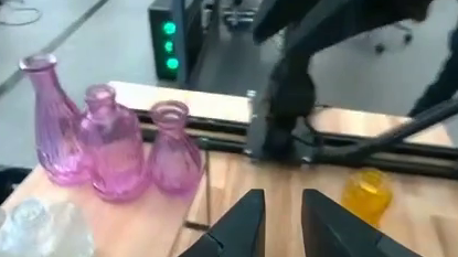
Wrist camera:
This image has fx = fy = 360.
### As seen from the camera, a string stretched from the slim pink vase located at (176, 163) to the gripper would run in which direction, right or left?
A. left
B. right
B. right

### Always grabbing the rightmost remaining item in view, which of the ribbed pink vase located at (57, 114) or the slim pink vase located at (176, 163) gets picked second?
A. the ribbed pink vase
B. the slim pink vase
A. the ribbed pink vase

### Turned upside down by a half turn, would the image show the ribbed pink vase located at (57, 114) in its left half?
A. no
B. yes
A. no

